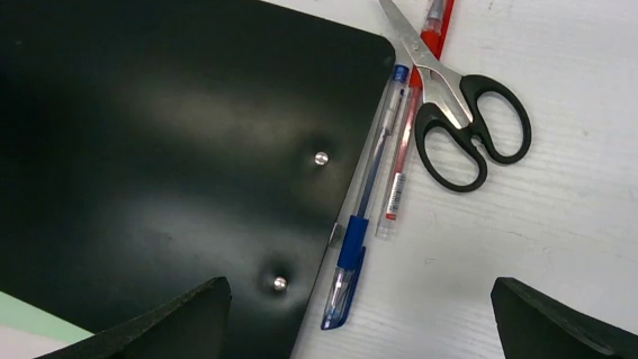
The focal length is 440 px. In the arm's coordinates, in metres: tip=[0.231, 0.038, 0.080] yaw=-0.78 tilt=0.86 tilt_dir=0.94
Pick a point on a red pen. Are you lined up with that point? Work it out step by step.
Red pen: pixel (433, 33)
Going straight down, the gripper lands at: (389, 264)
Gap right in the image: about 0.026 m
Gap up in the image: about 0.121 m
Image right, in the arm's axes = (cos(yaw), sin(yaw)) = (cos(-0.78), sin(-0.78)) = (0.711, -0.703)
Image up, in the arm's axes = (-sin(yaw), cos(yaw)) = (0.703, 0.711)
Move = gap right * image right + gap up * image up = 0.026 * (0.711, -0.703) + 0.121 * (0.703, 0.711) = (0.104, 0.068) m
New position = tip + move = (0.231, 0.038) + (0.104, 0.068) = (0.335, 0.106) m
Length of the move = sqrt(0.104^2 + 0.068^2) = 0.124 m
Lined up (within 0.02 m)? 0.124 >= 0.02, so no
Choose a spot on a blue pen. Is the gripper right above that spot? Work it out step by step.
Blue pen: pixel (351, 258)
Going straight down, the gripper lands at: (389, 264)
Gap right in the image: about -0.019 m
Gap up in the image: about 0.004 m
Image right, in the arm's axes = (cos(yaw), sin(yaw)) = (cos(-0.78), sin(-0.78)) = (0.711, -0.703)
Image up, in the arm's axes = (-sin(yaw), cos(yaw)) = (0.703, 0.711)
Move = gap right * image right + gap up * image up = -0.019 * (0.711, -0.703) + 0.004 * (0.703, 0.711) = (-0.011, 0.016) m
New position = tip + move = (0.231, 0.038) + (-0.011, 0.016) = (0.220, 0.054) m
Length of the move = sqrt((-0.011)^2 + 0.016^2) = 0.019 m
Lined up (within 0.02 m)? 0.019 < 0.02, so yes
